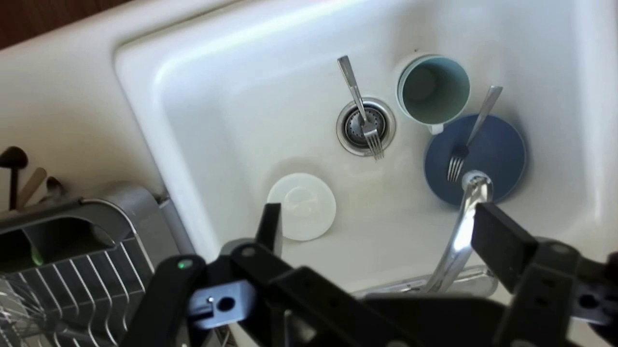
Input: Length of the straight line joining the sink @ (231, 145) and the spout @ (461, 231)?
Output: approximately 439mm
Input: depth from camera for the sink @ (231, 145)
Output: approximately 667mm
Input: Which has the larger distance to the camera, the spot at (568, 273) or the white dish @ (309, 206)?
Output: the white dish @ (309, 206)
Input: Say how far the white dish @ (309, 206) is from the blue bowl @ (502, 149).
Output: approximately 361mm
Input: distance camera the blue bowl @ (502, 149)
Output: approximately 616mm
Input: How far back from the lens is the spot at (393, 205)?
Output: approximately 702mm
